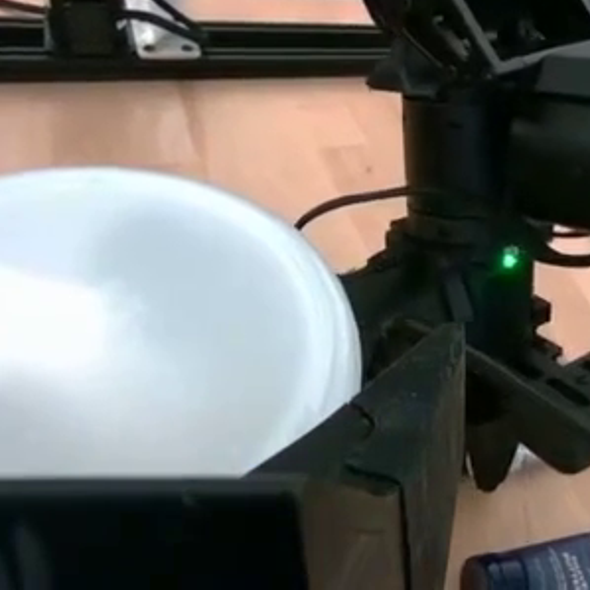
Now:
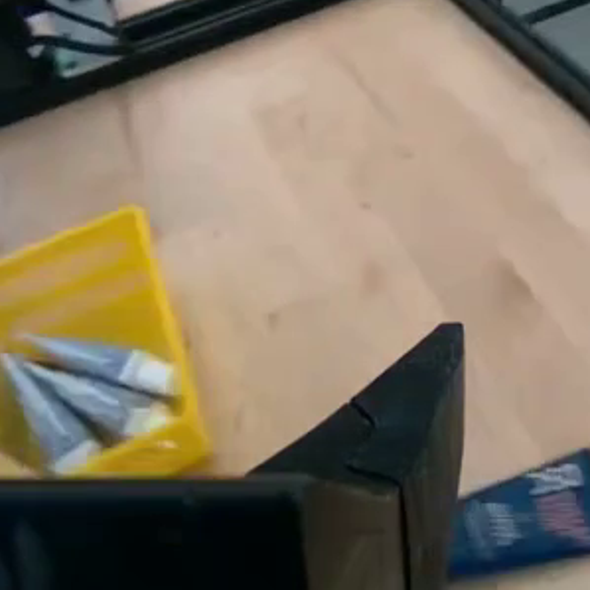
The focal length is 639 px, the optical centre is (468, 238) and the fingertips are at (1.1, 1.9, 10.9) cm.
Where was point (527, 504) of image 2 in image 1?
out of view
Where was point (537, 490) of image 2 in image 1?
out of view
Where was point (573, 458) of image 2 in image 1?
out of view
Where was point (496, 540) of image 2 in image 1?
[574, 585]
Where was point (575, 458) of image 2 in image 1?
out of view
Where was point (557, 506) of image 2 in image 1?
out of view
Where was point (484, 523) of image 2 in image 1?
[563, 571]
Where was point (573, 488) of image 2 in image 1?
out of view
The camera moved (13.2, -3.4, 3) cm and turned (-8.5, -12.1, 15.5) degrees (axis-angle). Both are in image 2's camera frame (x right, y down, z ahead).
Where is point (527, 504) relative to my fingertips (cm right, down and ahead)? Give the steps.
Match in image 1: out of view, so can't triangulate
Depth by eye ≈ 27.4 cm
Right of the camera = (x − centre x) × depth ÷ focal length = (527 − 468) × 27.4 ÷ 639 = 2.5 cm
Down from the camera = (y − centre y) × depth ÷ focal length = (504 − 238) × 27.4 ÷ 639 = 11.4 cm
From the fingertips = (right, down, depth) − fingertips = (2.5, 11.4, 27.4) − (1.1, 1.9, 10.9) = (1.4, 9.5, 16.5) cm
Between the fingers? no
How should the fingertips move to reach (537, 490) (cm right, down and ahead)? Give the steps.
Match in image 1: out of view, so can't triangulate
Depth by eye ≈ 27.9 cm
Right of the camera = (x − centre x) × depth ÷ focal length = (537 − 468) × 27.9 ÷ 639 = 3.0 cm
Down from the camera = (y − centre y) × depth ÷ focal length = (490 − 238) × 27.9 ÷ 639 = 11.0 cm
From the fingertips = (right, down, depth) − fingertips = (3.0, 11.0, 27.9) − (1.1, 1.9, 10.9) = (1.9, 9.1, 17.0) cm
Between the fingers? no
